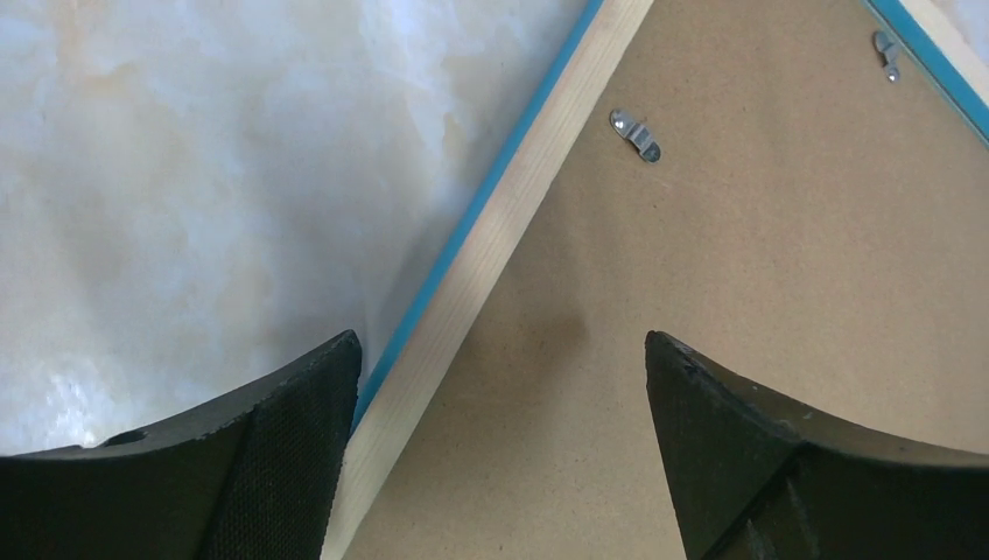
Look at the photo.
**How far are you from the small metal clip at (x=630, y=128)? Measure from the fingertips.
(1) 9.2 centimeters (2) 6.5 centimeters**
1

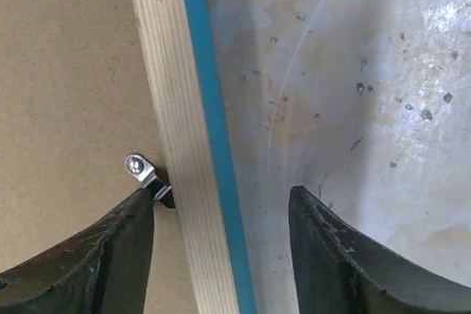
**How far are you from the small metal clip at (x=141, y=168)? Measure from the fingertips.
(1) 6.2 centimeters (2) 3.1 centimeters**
2

